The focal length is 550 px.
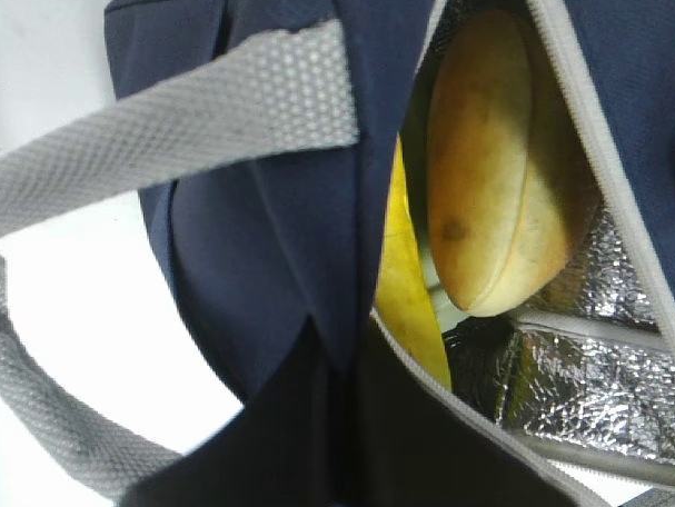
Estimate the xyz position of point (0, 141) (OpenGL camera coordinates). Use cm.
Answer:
(-15.8, 5.3, -25.7)

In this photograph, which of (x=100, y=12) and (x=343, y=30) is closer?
(x=343, y=30)

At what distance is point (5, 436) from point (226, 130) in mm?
265

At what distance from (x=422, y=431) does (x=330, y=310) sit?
0.107ft

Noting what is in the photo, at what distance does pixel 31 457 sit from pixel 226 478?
0.908 ft

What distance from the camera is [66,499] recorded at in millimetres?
292

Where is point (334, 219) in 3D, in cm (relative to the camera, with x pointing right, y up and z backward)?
(-0.1, 0.6, -9.8)

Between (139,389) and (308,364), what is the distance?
0.227m

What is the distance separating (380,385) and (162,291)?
0.222 m

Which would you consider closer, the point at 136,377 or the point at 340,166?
the point at 340,166

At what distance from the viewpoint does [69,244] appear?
0.891 feet

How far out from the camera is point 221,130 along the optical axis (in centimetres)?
9.1

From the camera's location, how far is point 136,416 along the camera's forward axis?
293mm

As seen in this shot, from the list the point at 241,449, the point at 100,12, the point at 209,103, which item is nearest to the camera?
the point at 241,449

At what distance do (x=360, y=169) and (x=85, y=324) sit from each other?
233mm

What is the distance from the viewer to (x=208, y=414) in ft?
0.991

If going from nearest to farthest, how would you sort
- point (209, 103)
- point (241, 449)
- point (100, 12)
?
point (241, 449)
point (209, 103)
point (100, 12)

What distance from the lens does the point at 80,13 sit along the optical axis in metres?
0.257

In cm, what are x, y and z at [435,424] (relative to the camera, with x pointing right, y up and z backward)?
(1.3, -2.3, -7.5)

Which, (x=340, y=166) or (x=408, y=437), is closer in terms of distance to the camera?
(x=408, y=437)

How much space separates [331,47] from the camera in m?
0.086

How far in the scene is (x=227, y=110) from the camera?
89 mm

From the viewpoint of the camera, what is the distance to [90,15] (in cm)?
25.7
